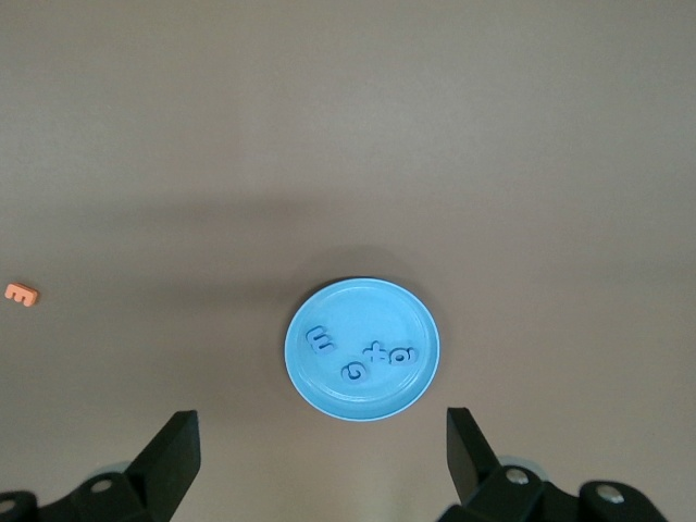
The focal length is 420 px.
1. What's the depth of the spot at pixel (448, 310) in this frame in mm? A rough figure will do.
It's about 545 mm away.
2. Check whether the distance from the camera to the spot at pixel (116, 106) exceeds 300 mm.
yes
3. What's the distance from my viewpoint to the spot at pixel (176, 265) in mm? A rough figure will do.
Approximately 524 mm.
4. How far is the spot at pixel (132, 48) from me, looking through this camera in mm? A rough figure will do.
About 464 mm.
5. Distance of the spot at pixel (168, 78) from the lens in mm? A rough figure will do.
Depth: 472 mm.
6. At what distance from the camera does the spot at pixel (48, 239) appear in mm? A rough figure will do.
512 mm, roughly.
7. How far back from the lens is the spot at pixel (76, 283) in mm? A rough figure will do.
526 mm or so.
